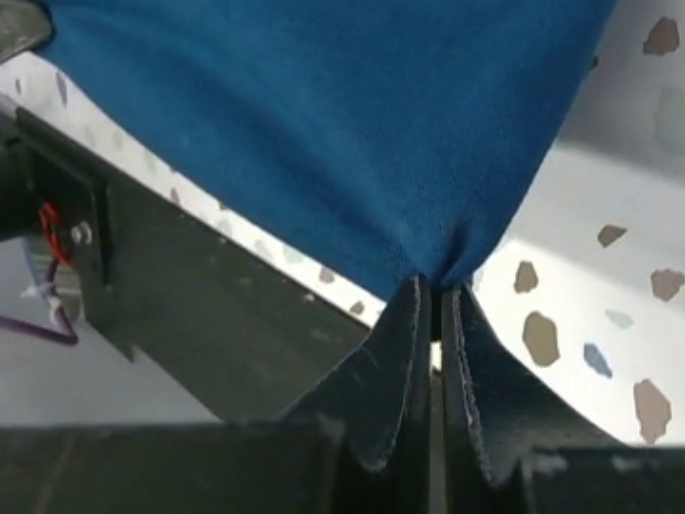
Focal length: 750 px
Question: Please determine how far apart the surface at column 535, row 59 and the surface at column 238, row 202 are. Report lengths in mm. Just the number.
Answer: 97

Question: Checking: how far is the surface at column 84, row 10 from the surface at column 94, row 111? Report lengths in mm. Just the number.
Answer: 174

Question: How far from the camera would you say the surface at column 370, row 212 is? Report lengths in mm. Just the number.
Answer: 178

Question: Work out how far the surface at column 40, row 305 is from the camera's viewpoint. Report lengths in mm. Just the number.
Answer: 617

